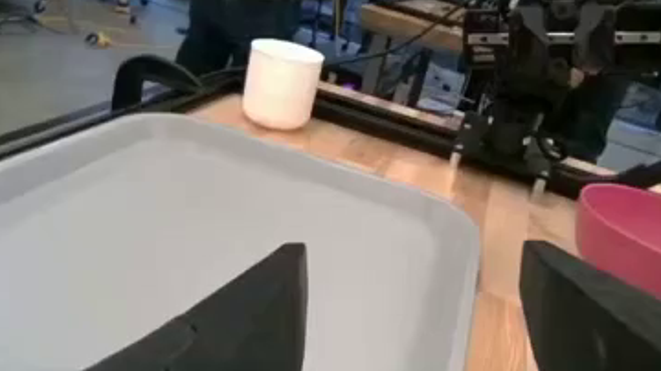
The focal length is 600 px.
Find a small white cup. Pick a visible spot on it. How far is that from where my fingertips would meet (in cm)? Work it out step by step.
Where the fingertips would meet: pixel (421, 269), depth ≈ 11.0 cm
Small white cup: pixel (285, 65), depth ≈ 69.1 cm
Ahead = object depth - fingertip depth = 69.1 - 11.0 = 58.1 cm
Right of the fingertips ≈ -10.3 cm
Down from the fingertips ≈ -13.5 cm
Straight-line distance = √(ahead² + right² + down²) = √(58.1² + (-10.3)² + (-13.5)²) = 60.5 cm
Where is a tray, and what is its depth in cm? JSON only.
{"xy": [0, 276], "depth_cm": 34.9}
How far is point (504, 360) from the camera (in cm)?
39.8
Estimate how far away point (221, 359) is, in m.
0.065
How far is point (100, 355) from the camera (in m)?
0.310
